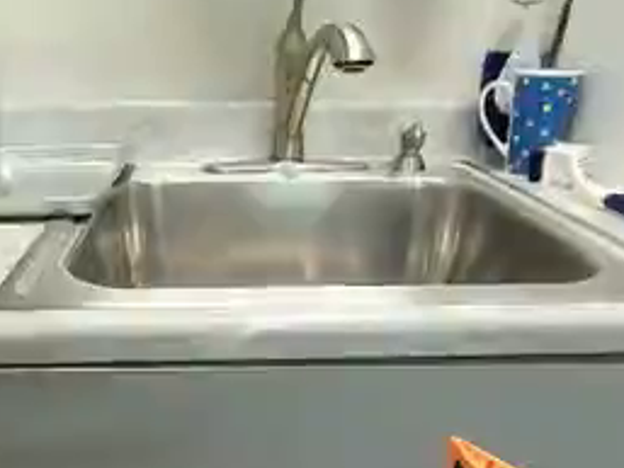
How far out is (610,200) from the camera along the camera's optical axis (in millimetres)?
793

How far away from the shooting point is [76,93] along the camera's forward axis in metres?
0.96

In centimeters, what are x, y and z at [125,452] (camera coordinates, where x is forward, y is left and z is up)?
(47.1, 16.4, -19.3)

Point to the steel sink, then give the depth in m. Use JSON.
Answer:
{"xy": [324, 234], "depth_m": 0.936}

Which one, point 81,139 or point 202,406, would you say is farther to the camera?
point 81,139

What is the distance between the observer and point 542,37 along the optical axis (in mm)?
1032

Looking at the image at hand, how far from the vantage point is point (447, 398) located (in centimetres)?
51.2

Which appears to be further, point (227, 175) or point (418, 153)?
point (418, 153)

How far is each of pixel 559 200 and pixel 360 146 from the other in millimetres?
332

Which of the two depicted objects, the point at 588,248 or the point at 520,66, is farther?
the point at 520,66

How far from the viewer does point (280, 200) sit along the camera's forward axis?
91.6 centimetres

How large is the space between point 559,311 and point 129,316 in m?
0.36

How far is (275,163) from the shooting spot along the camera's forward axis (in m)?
0.94

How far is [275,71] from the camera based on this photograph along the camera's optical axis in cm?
91.7

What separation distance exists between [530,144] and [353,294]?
0.54 metres

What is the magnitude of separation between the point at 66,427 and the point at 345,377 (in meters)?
0.24

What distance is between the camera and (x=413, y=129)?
0.95 metres

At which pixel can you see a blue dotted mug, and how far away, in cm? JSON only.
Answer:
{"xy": [547, 112], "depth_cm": 93.4}

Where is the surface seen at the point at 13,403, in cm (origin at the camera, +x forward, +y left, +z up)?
(44.1, 25.1, -14.2)

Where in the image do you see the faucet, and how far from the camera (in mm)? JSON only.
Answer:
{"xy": [304, 76], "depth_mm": 860}
